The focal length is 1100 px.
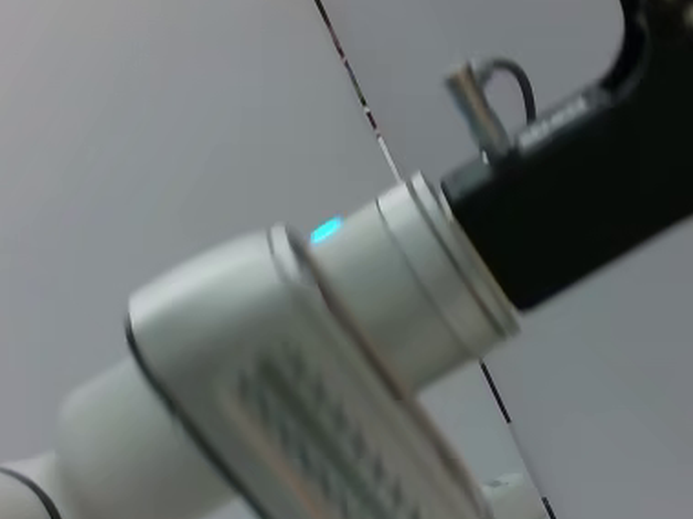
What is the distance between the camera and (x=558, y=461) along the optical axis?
3.019ft

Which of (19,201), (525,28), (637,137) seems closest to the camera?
(637,137)

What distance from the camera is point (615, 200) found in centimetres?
31.4

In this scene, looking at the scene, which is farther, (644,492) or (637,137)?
(644,492)

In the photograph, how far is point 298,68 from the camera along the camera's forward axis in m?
0.951

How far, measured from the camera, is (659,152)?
1.017ft

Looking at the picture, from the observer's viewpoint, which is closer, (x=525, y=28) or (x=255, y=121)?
(x=525, y=28)

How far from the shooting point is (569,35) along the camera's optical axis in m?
0.720

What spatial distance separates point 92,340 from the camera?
2.818ft

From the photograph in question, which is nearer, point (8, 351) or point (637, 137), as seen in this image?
point (637, 137)

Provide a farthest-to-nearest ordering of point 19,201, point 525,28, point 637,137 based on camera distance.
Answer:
point 19,201 > point 525,28 > point 637,137

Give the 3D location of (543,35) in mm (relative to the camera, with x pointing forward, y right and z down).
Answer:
(743, 131, -148)

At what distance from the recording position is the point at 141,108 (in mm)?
899

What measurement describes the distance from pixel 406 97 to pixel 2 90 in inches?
12.42

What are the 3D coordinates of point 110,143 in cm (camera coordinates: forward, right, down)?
(88.7, -18.7, -9.2)

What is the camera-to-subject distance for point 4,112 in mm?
863

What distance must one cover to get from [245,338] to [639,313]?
504 mm

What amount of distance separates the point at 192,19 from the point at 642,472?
0.509 m

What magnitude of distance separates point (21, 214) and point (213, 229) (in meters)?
0.149

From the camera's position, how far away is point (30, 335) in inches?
33.27

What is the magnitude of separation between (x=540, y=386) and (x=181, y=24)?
16.43 inches

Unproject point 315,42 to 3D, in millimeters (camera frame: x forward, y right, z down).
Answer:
(961, -26, -185)

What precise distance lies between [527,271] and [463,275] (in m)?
0.019
